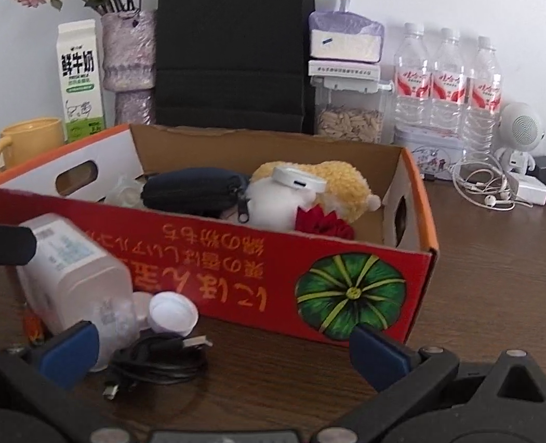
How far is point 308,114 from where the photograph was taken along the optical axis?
22.78 inches

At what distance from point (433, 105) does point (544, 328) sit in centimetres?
42.4

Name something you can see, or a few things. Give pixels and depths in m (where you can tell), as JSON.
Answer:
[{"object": "table", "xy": [510, 301], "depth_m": 0.262}, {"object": "black cable", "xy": [158, 360]}, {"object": "bottle", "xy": [71, 275], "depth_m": 0.162}]

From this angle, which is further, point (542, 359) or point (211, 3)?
point (211, 3)

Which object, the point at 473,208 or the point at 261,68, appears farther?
the point at 261,68

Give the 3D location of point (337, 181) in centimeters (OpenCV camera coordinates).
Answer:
(5.1, -3.2, 30.4)

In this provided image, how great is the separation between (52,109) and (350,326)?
0.896m

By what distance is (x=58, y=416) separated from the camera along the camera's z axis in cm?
5.4

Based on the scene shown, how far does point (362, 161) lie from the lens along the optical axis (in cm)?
39.0

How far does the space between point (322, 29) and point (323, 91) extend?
0.092 meters

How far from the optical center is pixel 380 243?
0.332 m

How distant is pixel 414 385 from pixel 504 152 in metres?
0.626

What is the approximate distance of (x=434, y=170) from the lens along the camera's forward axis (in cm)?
51.8

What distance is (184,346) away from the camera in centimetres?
18.9

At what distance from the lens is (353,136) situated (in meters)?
0.549

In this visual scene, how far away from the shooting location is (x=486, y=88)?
522mm

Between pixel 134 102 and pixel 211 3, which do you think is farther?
pixel 134 102

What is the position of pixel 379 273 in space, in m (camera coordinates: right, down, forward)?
(0.054, 0.025, 0.188)
